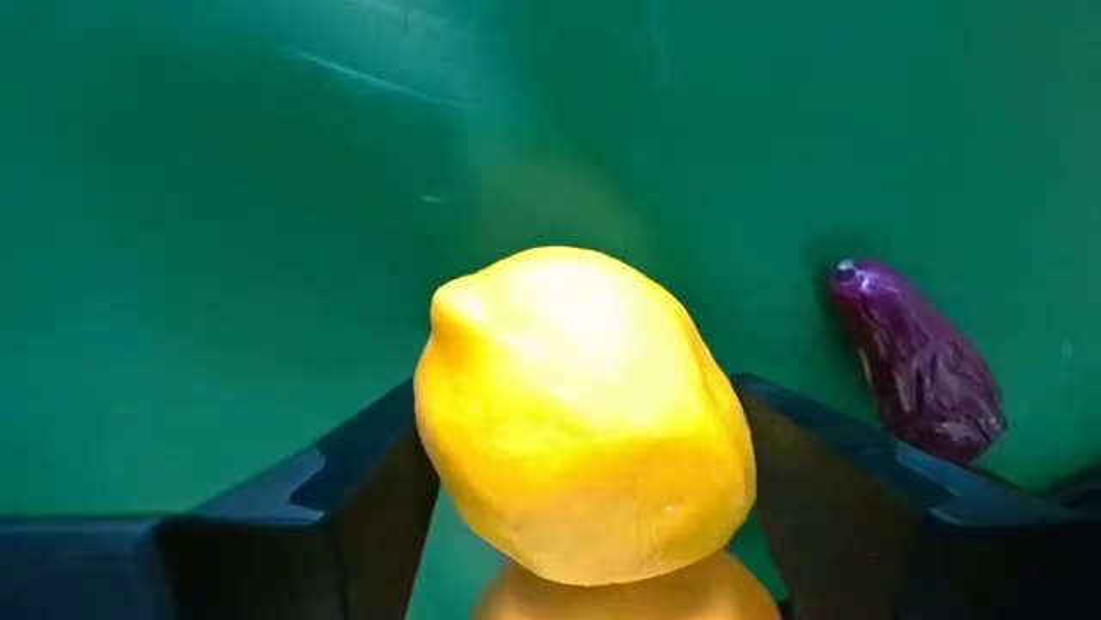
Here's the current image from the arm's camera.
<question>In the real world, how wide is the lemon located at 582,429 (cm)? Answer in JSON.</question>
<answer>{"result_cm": 4.5}</answer>
